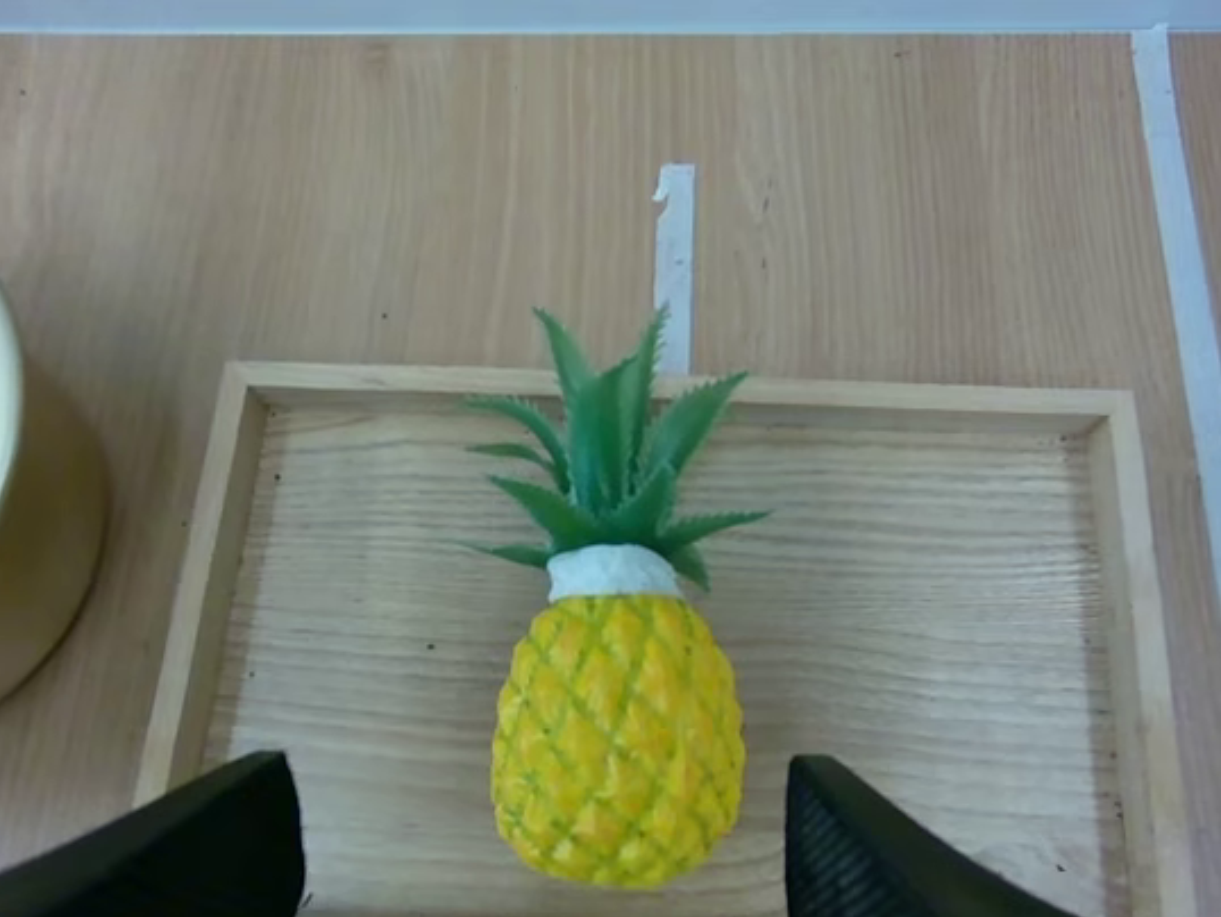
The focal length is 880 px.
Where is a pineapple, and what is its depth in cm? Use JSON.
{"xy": [618, 738], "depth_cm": 18.0}
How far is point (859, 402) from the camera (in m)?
0.246
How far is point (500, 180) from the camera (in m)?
0.301
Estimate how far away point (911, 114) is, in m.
0.301
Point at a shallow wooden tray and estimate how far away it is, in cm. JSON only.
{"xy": [936, 618], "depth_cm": 24.3}
